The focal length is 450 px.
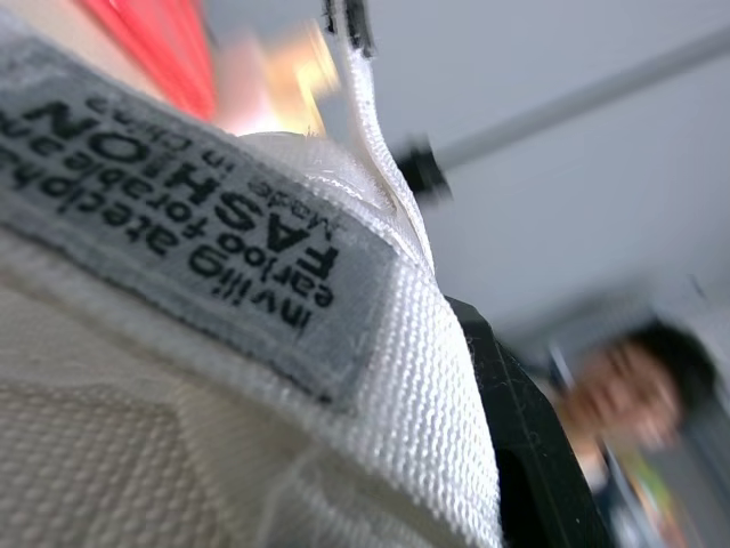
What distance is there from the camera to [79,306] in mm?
45

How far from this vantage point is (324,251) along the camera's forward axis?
0.181 feet

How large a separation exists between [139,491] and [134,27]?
0.296 meters

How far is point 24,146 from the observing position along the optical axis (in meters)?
0.048

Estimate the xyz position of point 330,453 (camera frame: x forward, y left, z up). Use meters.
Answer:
(0.048, 0.004, -0.019)

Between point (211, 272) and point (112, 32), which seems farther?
point (112, 32)

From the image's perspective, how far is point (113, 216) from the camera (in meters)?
0.049

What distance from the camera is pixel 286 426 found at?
47 mm

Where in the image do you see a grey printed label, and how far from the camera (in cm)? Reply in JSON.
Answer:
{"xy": [172, 206], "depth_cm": 5.1}

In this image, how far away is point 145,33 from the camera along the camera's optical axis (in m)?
0.270

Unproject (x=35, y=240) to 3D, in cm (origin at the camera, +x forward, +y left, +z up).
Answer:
(4.6, 3.4, 0.4)

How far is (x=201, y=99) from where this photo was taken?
1.132 feet

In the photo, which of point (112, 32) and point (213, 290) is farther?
point (112, 32)

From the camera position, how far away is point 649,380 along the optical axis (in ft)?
2.638

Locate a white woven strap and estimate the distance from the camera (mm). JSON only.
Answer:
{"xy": [229, 400], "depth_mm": 48}

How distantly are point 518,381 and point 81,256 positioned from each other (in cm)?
5.9

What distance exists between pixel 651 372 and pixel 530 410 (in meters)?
0.909

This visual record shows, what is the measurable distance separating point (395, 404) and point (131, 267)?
0.033 m
